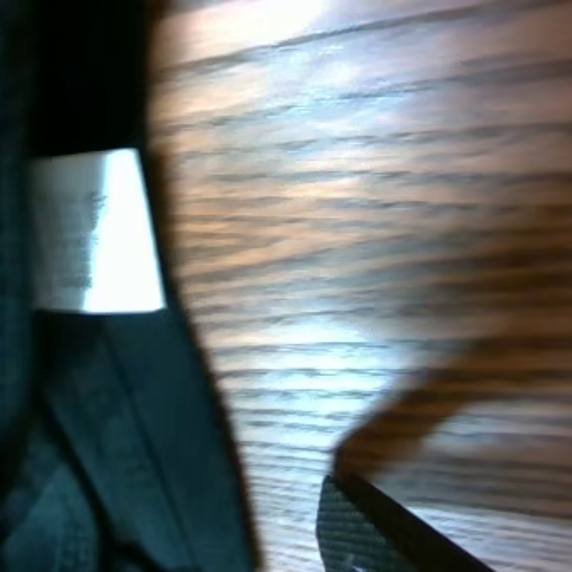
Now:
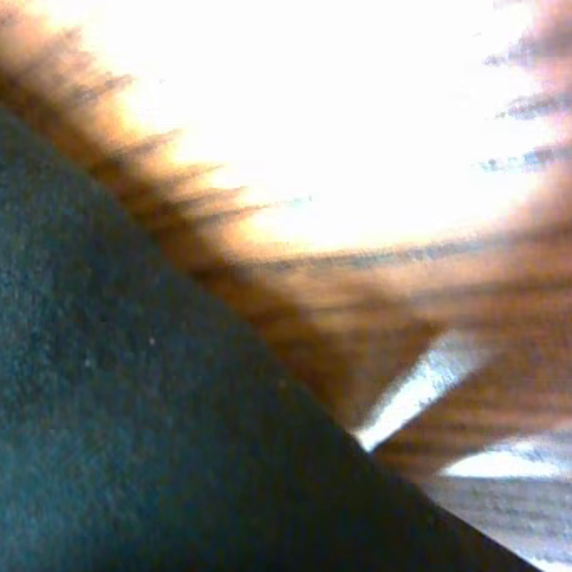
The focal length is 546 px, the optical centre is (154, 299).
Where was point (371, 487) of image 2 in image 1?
on the gripper
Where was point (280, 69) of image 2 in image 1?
out of view
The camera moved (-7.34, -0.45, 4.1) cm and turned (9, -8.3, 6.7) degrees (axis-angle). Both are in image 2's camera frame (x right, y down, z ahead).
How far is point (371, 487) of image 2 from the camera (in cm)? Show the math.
Same point in image 1: it moves with the camera, so can't triangulate
Depth by eye ≈ 7.3 cm
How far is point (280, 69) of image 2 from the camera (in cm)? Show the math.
Same point in image 1: out of view, so can't triangulate
Depth by eye ≈ 7.5 cm
